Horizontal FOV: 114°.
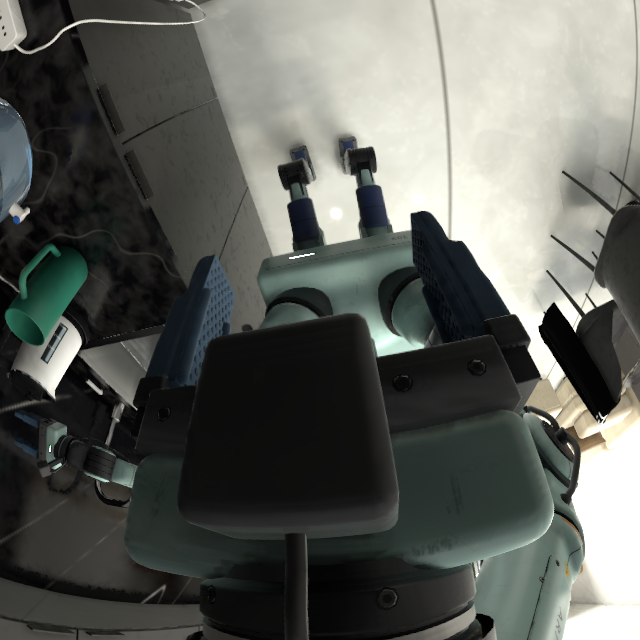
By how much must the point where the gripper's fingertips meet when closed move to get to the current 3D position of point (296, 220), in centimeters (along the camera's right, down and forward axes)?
(-6.0, -23.0, 66.1)

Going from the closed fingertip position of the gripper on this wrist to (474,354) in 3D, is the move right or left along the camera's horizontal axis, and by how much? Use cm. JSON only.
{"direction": "right", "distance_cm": 3.8}

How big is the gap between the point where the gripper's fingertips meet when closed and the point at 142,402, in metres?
0.103

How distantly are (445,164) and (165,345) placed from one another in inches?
56.92

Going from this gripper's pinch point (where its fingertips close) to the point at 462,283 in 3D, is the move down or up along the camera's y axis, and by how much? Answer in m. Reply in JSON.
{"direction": "down", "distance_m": 0.020}

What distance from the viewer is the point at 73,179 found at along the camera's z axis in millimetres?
429

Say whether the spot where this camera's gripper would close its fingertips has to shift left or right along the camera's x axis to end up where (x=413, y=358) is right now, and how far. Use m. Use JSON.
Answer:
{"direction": "right", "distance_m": 0.024}

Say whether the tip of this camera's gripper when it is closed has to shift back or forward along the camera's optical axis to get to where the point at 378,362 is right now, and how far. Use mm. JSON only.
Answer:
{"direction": "back", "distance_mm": 81}

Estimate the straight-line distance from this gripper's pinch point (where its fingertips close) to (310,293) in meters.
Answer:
0.481

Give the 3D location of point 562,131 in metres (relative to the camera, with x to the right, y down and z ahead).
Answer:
(1.165, -0.905, 1.040)

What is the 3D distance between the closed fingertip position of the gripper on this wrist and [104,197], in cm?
53.7

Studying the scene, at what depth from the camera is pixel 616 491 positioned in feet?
7.856

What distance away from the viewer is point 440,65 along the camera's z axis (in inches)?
35.95

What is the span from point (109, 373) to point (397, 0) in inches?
65.58

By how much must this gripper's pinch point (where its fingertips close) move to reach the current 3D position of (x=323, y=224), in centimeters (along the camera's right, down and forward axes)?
(1.8, -40.7, 127.7)

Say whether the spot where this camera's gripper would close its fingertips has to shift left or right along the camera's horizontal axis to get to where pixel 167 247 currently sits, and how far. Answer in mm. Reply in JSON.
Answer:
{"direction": "left", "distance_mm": 297}

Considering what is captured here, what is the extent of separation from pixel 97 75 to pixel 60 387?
86.4 cm

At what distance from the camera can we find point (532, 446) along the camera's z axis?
51 mm

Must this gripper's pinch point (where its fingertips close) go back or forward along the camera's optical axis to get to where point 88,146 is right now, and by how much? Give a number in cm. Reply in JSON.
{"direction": "forward", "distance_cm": 23.8}

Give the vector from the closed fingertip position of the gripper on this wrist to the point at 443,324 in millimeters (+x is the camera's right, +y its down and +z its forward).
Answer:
(50, 34, -36)
